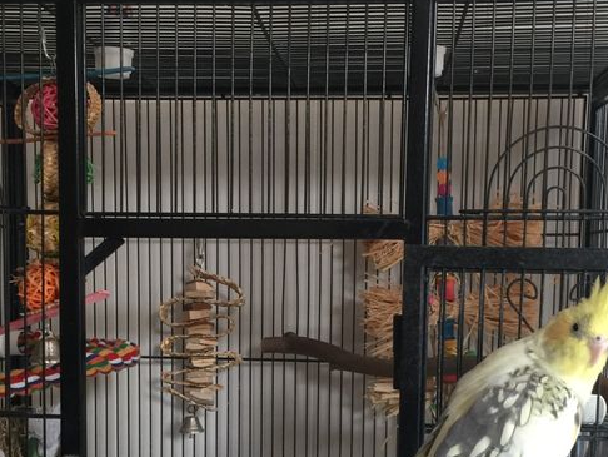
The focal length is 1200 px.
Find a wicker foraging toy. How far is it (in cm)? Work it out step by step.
Location: (450, 296)
Edge pixels: (368, 353), (541, 231)
Size in pixels = √((541 − 368)² + (353 − 231)²) = 212 px
Physical size ≈ 17.4 cm
Depth = focal length × physical size ÷ size in pixels = 1200 × 17.4 ÷ 212 = 98.5 cm
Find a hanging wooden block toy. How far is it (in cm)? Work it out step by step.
Location: (199, 341)
Edge pixels: (187, 436), (208, 271)
Size in pixels = √((208 − 187)² + (436 − 271)²) = 166 px
Physical size ≈ 14.4 cm
Depth = focal length × physical size ÷ size in pixels = 1200 × 14.4 ÷ 166 = 104.1 cm
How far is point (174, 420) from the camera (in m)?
1.098
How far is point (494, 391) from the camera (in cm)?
63.5
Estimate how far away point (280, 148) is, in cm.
107.0
